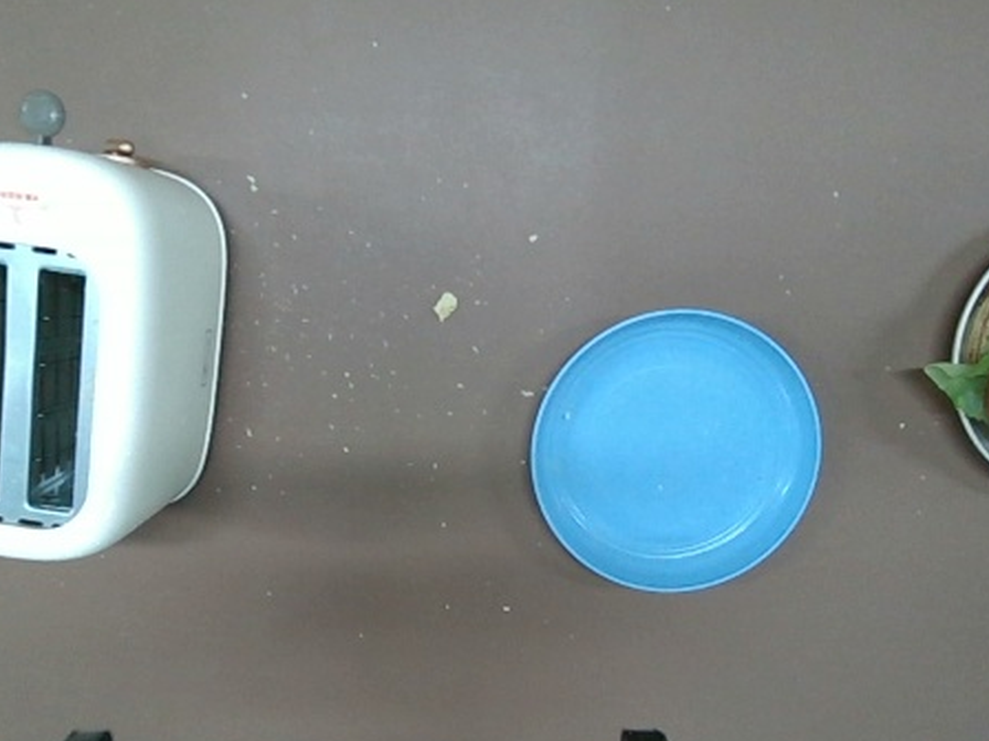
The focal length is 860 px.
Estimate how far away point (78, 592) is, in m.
0.64
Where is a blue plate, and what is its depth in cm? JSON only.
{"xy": [674, 450], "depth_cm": 60.5}
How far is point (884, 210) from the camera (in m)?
0.58
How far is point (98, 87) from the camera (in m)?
0.58
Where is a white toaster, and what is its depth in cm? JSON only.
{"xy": [51, 360], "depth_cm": 47.7}
